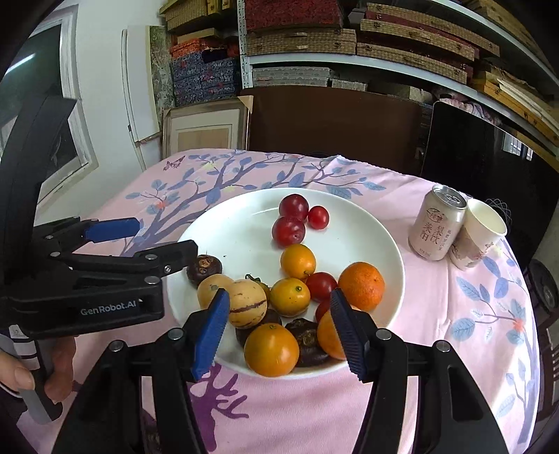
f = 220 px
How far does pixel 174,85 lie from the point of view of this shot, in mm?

1068 millimetres

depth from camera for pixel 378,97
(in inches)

28.4 inches

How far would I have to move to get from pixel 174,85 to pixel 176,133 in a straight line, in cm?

39.9 centimetres

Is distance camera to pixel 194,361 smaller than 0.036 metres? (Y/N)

N

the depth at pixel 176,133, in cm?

112.4 centimetres

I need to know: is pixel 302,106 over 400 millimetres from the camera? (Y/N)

Y

